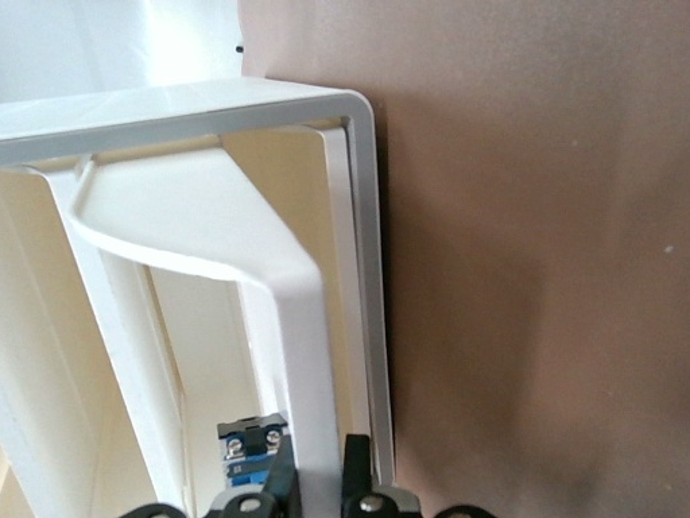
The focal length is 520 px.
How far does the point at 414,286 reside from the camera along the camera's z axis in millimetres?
283

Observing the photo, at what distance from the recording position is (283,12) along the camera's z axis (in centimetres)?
45.0

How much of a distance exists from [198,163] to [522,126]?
0.14m

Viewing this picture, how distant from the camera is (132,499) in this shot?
40.4cm

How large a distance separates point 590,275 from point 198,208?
0.12m

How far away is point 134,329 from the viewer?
30.6 cm

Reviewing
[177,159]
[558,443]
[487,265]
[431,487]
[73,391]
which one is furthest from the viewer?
[73,391]

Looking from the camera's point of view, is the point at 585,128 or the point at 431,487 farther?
the point at 431,487

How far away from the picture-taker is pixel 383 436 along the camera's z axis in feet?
1.17

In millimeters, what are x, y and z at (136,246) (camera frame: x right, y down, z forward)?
(-54, -3, 138)

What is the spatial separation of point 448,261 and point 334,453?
0.427ft

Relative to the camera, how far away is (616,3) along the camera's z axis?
0.13 meters

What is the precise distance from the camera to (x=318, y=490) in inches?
5.22

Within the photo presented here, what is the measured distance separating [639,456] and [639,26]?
11.4 centimetres

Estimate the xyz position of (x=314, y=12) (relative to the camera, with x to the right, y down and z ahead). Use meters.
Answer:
(-0.021, -0.168, 0.366)

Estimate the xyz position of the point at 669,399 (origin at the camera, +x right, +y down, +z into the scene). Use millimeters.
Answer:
(85, 37, 132)

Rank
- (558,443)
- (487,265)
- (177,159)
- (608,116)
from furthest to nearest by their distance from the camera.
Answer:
1. (177,159)
2. (487,265)
3. (558,443)
4. (608,116)

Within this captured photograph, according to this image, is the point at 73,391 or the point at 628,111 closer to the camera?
the point at 628,111

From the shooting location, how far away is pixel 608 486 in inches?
6.24

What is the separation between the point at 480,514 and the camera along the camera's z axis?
4.26 inches

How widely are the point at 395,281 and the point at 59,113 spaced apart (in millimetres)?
218

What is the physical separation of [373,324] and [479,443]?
4.16 inches

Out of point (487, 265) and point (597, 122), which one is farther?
point (487, 265)
